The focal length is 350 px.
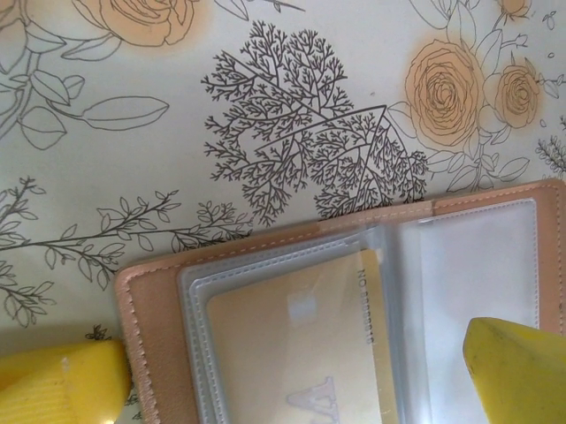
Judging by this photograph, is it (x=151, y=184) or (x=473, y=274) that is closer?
(x=151, y=184)

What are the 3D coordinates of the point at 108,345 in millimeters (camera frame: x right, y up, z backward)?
(-46, -35, -88)

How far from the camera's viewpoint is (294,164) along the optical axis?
10.7 cm

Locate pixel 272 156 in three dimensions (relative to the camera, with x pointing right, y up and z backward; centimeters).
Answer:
(-0.4, 1.7, -10.4)

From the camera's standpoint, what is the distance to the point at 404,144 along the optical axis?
0.404 ft

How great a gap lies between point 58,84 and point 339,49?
0.080 m

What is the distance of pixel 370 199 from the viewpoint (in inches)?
4.69

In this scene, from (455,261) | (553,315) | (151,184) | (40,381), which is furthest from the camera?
(553,315)

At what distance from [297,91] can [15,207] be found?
8.0 cm

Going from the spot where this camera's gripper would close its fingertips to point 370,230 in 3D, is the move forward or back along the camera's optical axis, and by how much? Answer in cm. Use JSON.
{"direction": "forward", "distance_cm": 1.9}

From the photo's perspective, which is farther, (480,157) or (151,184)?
(480,157)

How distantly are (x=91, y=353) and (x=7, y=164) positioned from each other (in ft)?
0.159

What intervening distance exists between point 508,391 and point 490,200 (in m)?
0.072

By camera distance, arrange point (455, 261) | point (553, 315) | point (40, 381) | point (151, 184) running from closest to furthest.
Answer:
point (40, 381) < point (151, 184) < point (455, 261) < point (553, 315)

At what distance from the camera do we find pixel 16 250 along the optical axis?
0.081 metres

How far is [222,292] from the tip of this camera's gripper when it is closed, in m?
0.023

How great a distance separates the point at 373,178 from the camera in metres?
0.119

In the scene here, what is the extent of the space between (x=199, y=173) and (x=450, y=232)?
0.287 ft

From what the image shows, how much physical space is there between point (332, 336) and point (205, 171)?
0.204ft

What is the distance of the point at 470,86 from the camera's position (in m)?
0.134

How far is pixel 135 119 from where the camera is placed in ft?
0.291

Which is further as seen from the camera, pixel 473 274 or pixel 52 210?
pixel 473 274

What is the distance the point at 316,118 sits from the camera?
0.109 m

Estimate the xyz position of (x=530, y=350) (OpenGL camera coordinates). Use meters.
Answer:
(0.051, -0.029, -0.071)

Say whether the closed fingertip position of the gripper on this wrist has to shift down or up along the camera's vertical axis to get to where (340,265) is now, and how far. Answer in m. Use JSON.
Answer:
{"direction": "up", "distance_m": 0.018}

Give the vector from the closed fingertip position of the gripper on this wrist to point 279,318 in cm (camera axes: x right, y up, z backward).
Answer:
(-0.4, 0.4, -0.5)

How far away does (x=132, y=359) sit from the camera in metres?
0.093
